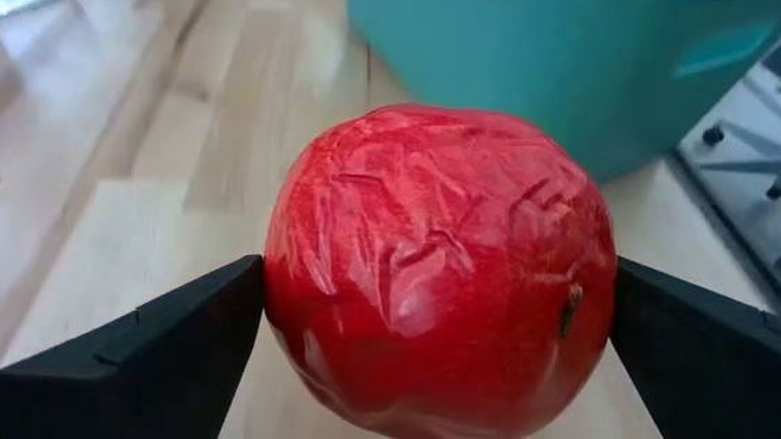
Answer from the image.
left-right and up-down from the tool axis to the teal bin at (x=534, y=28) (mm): 45 right, 56 up
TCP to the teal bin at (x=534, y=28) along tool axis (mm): 88
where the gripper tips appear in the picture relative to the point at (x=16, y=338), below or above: above
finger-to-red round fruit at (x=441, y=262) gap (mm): 33
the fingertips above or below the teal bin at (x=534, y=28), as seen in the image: below
